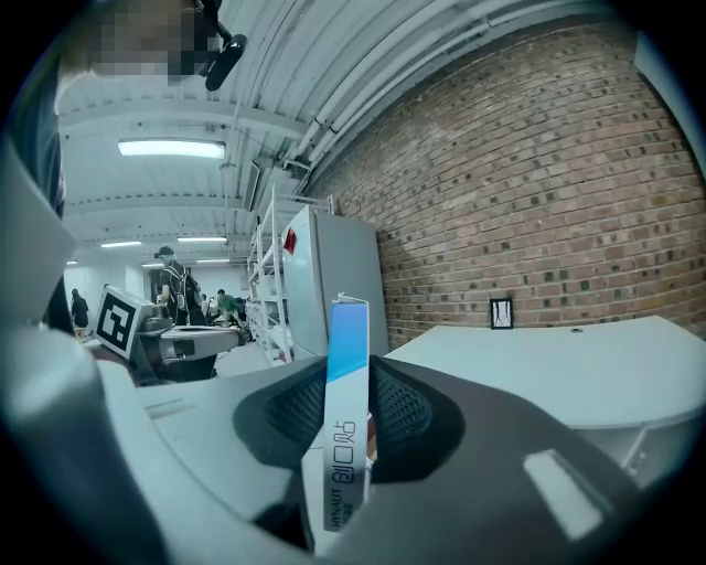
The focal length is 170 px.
How far is pixel <356, 173> from me, looking through this camera?
(a) 1.4 m
(b) 11.7 m
(c) 5.8 m
(d) 2.9 m
-> (a) 1.4 m
Distance from camera to pixel <312, 182> minus distance to pixel <410, 170>: what is it?
(a) 2.0 m
(b) 1.1 m
-> (b) 1.1 m
Report the depth value at pixel <346, 124>.
(a) 1.2 m
(b) 1.8 m
(c) 2.9 m
(d) 4.4 m
-> (a) 1.2 m
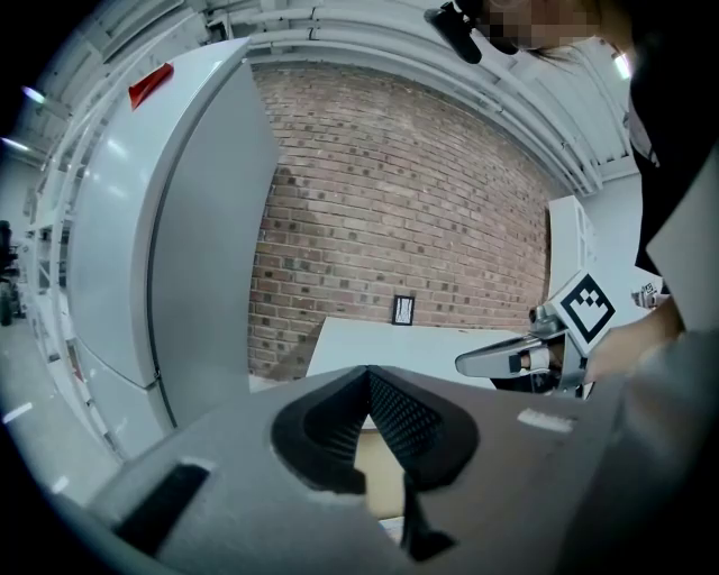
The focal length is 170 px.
How far is pixel <375, 347> from me, looking through this camera?
(a) 0.1 m
(b) 0.3 m
(c) 0.5 m
-> (c) 0.5 m
Distance from camera to pixel <378, 136> minus distance to pixel <360, 343>: what is it?
(a) 0.2 m
(b) 0.1 m
-> (a) 0.2 m
Report the depth value at pixel <214, 335>.
(a) 0.2 m
(b) 0.4 m
(c) 0.1 m
(d) 0.9 m
-> (b) 0.4 m
